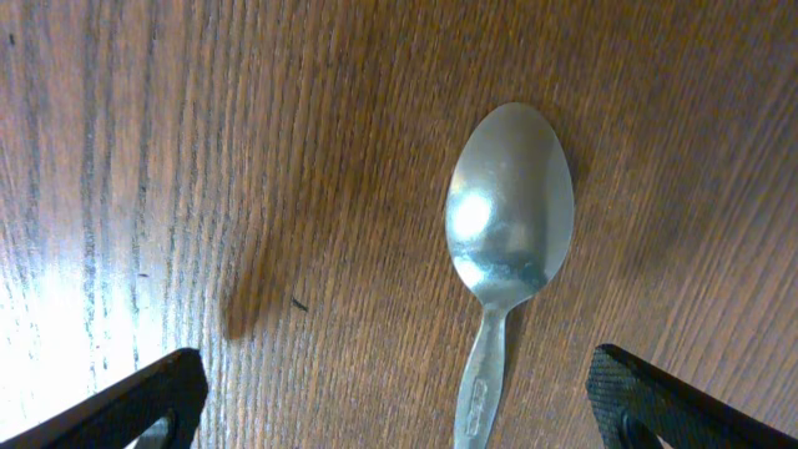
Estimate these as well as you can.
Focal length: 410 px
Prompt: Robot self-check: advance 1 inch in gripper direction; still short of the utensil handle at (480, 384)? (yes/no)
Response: no

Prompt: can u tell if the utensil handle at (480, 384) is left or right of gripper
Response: Right for the utensil handle at (480, 384).

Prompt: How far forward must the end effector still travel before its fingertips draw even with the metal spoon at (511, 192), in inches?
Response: Approx. 0.6 inches.

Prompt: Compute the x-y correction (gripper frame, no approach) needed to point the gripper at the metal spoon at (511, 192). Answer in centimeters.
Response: You'd move 2.6 centimeters to the right and 3.8 centimeters up.

